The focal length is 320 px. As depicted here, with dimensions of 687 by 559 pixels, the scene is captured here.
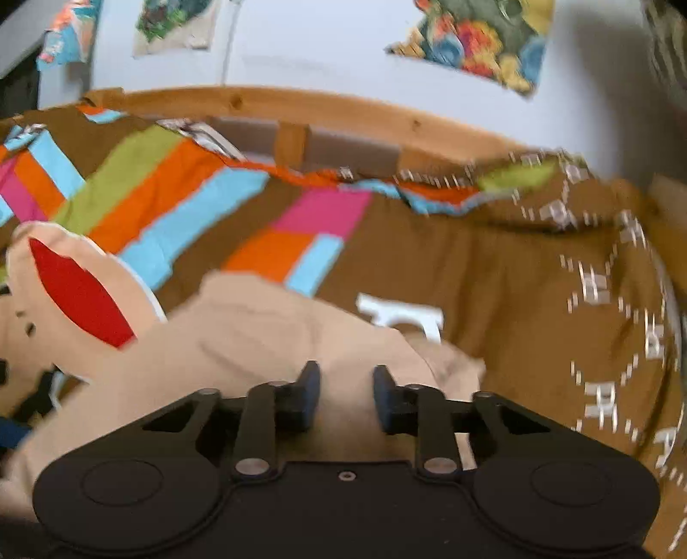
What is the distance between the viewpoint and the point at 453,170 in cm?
37.1

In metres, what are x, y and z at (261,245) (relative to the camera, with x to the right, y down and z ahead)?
(-0.087, -0.052, 0.311)

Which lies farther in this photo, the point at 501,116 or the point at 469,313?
the point at 501,116

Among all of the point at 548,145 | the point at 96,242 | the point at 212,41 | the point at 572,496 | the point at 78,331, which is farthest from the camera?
the point at 212,41

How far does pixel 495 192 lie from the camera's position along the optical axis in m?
0.32

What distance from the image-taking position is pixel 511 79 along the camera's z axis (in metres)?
0.35

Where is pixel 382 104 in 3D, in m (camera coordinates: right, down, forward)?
(0.046, -0.262, 0.378)

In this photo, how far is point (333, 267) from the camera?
288mm

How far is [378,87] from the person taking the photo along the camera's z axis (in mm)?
422

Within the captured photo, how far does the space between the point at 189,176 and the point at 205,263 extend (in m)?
0.20

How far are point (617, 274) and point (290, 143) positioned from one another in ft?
1.47

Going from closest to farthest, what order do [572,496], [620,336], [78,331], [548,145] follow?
[572,496] < [620,336] < [78,331] < [548,145]

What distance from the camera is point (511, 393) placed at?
0.18 m

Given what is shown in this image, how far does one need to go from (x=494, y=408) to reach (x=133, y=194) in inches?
18.83

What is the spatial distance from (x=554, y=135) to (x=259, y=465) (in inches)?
21.36

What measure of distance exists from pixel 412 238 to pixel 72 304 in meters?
0.36

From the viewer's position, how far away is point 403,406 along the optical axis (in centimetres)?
9.3

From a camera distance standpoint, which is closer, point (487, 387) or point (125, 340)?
point (487, 387)

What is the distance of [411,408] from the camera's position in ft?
0.30

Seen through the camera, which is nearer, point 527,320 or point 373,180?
point 527,320

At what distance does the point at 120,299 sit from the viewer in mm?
252

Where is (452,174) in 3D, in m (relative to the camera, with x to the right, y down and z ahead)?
(0.130, -0.154, 0.367)

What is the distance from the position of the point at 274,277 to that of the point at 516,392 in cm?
21.3
